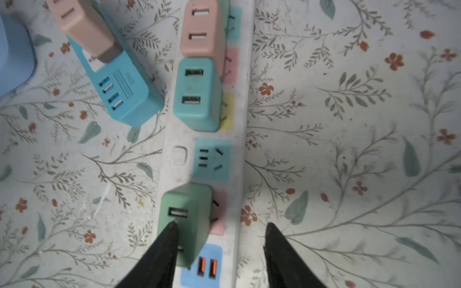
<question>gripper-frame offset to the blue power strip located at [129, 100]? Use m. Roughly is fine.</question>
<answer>left by 0.09 m, up by 0.05 m, forward by 0.10 m</answer>
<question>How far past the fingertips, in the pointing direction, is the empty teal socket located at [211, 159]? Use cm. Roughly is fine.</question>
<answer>6 cm</answer>
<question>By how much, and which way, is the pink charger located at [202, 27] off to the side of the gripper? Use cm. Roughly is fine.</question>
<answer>left by 1 cm</answer>
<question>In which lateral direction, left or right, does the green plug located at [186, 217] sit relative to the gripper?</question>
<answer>left</answer>
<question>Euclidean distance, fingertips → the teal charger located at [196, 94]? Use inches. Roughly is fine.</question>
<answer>3 in</answer>
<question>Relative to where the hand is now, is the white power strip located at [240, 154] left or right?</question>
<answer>right</answer>
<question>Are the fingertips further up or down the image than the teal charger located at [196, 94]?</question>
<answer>down</answer>
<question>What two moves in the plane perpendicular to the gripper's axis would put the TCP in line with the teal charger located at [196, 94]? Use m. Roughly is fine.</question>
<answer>left by 0.02 m, up by 0.06 m</answer>
